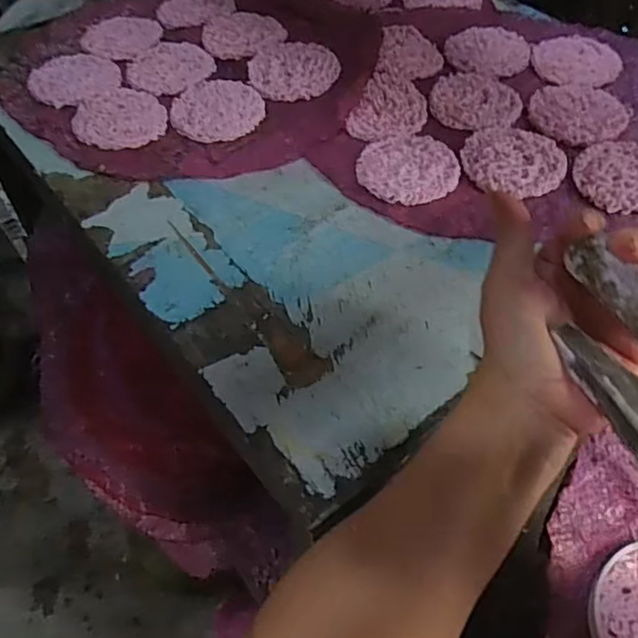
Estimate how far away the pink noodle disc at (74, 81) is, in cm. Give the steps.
Edge pixels: (32, 96), (113, 62)
Physical size ≈ 8.0 cm
Apparent size = √((113 - 32)² + (96 - 62)²) = 88 px
Focal length ≈ 620 px
Distance = focal length · physical size / apparent size = 620 · 8.0 / 88 = 56.4 cm
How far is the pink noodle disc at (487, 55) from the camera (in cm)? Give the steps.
Edge pixels: (444, 52), (530, 52)
Physical size ≈ 8.2 cm
Apparent size = 530 - 444 = 86 px
Distance = focal length · physical size / apparent size = 620 · 8.2 / 86 = 59.1 cm
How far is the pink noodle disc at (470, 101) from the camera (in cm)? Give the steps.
Edge pixels: (429, 97), (523, 106)
Physical size ≈ 8.3 cm
Apparent size = √((523 - 429)² + (106 - 97)²) = 94 px
Distance = focal length · physical size / apparent size = 620 · 8.3 / 94 = 54.7 cm
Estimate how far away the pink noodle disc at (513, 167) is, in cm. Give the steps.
Edge pixels: (460, 150), (565, 174)
Physical size ≈ 8.6 cm
Apparent size = √((565 - 460)² + (174 - 150)²) = 108 px
Distance = focal length · physical size / apparent size = 620 · 8.6 / 108 = 49.4 cm
